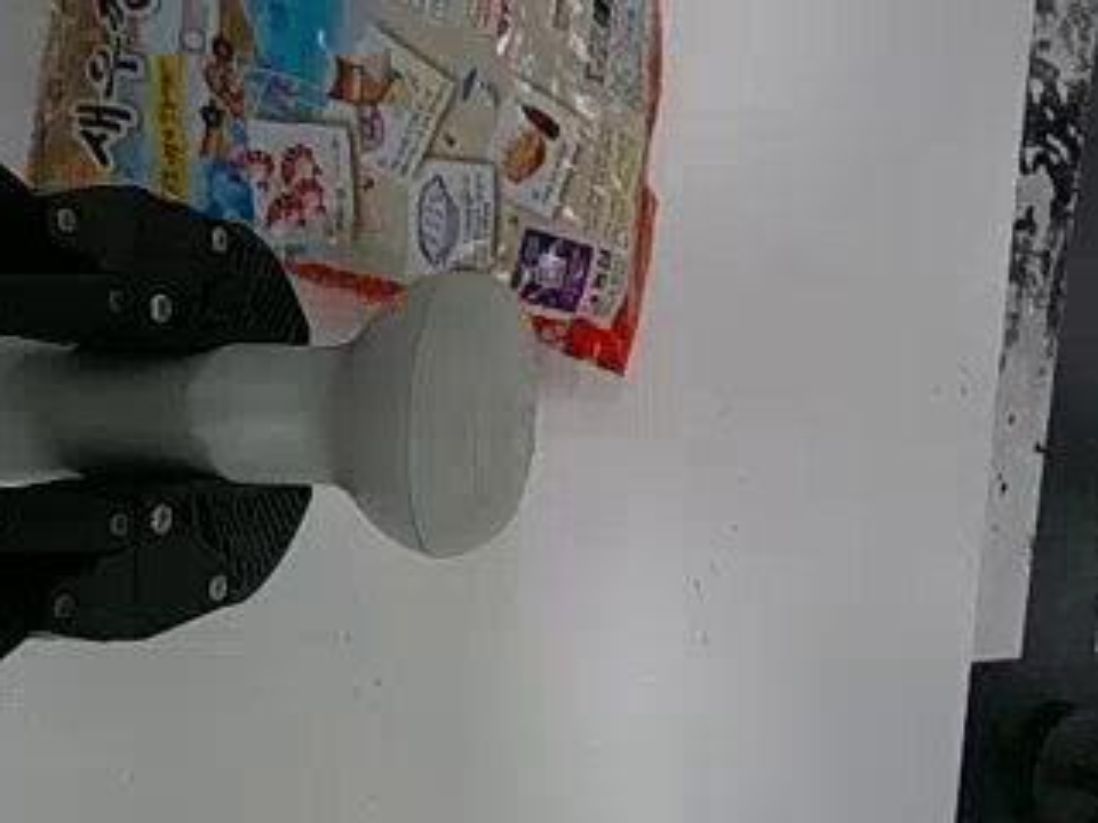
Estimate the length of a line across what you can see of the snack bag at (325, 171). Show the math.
Actual size ≈ 20.3 cm
Edges: (33, 158), (646, 187)
Size in the image = √((646 − 33)² + (187 − 158)²) = 614 px
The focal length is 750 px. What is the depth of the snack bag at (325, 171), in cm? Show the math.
Distance from the camera = focal length × actual size ÷ size in the image = 750 × 20.3 ÷ 614 = 24.8 cm
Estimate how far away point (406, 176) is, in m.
0.243
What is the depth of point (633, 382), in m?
0.342
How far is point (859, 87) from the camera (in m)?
0.399
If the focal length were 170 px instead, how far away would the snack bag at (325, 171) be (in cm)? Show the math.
Distance from the camera = focal length × actual size ÷ size in the image = 170 × 20.3 ÷ 614 = 5.6 cm
